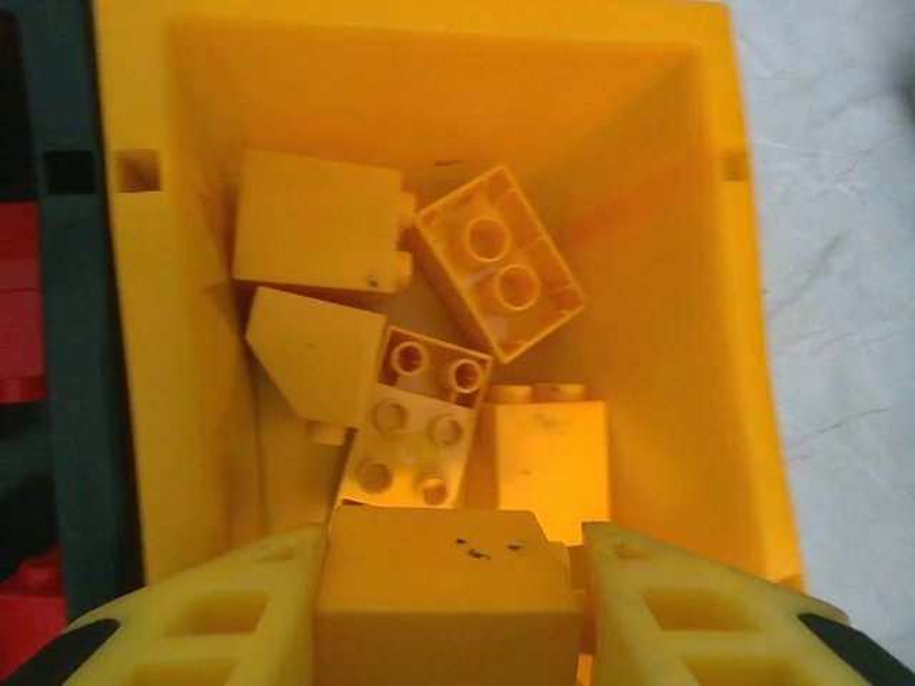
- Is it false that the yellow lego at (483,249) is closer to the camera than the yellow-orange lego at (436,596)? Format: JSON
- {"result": "yes"}
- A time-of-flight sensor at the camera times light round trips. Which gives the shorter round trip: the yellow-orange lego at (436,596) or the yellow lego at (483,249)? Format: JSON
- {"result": "the yellow-orange lego"}
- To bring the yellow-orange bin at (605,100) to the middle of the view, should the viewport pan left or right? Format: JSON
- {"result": "right"}
